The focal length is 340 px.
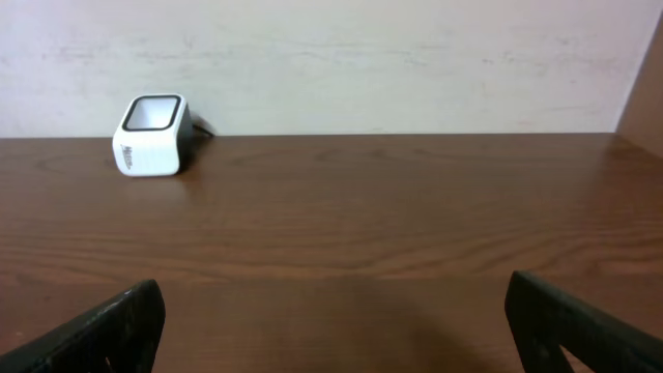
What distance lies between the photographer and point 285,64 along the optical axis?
0.546 metres

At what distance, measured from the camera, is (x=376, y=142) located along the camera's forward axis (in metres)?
0.575

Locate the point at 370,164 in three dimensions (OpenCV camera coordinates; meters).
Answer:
(0.063, -0.032, 0.509)

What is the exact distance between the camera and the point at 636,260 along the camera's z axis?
332mm

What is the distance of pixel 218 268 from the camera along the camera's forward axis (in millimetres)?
327

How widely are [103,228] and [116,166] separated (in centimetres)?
16.3

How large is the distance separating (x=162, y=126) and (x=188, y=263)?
0.777ft

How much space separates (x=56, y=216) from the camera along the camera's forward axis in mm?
402

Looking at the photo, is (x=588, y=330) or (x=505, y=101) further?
(x=505, y=101)

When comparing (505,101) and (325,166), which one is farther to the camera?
(505,101)

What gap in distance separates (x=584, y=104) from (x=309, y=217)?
53.8cm

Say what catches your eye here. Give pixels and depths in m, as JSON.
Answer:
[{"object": "scanner", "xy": [152, 135], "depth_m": 0.458}]

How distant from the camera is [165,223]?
1.280 ft

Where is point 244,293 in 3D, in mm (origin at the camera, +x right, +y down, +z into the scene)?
(-75, 97, 301)

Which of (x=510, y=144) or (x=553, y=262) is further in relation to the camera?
(x=510, y=144)

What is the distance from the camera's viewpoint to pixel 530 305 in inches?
3.28

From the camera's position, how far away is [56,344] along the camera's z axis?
0.064 meters

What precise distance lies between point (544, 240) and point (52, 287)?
49.1 cm
